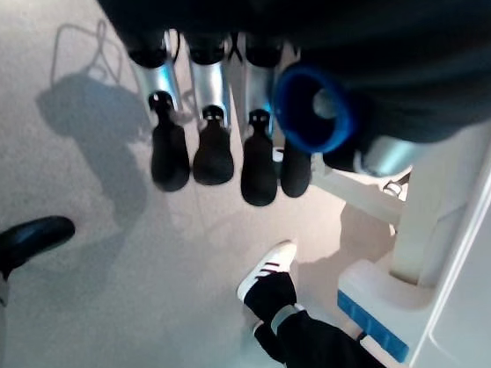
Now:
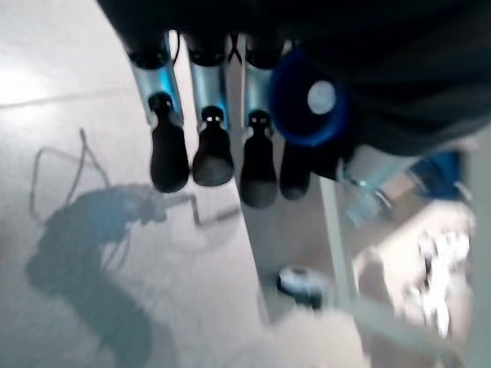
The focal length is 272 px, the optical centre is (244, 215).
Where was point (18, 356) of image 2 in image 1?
[16, 191]
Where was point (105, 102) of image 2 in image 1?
out of view
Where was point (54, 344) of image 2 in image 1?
[48, 185]
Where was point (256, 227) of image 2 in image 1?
hidden
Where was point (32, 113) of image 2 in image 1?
out of view
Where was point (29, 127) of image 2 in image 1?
out of view
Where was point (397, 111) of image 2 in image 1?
on the gripper
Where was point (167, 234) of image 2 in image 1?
hidden
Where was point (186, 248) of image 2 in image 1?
hidden
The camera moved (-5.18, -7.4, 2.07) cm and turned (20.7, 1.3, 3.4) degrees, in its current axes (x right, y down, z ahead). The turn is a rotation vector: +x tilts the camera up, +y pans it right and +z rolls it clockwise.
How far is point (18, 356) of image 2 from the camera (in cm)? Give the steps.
In image 1: (16, 191)
Lens distortion: small
With the camera's turn undone = (16, 191) rotated by (-20.7, -1.3, -3.4) degrees = (-3, 307)
Disparity in y = 307 − 356 = -49 px
Pixels from centre = 307 − 215 = 92 px
Depth = (focal length × move down − pixels from centre × move ahead) / disparity = (272 × (-7.4) − 92 × 2.07) / (-49) = (-2012.8 − 190.44) / (-49) = -2203.24 / (-49) = 45.0 cm
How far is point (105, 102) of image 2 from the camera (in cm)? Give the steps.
In image 1: out of view, so can't triangulate
Estimated depth ≈ 49.9 cm
